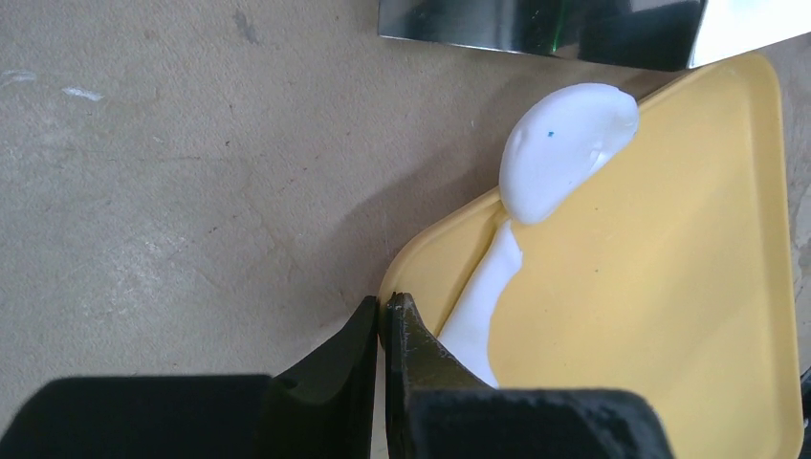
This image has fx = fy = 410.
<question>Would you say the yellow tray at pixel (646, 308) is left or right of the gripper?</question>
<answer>Right.</answer>
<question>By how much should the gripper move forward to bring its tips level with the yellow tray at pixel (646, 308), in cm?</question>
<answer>About 3.1 cm, forward only.</answer>
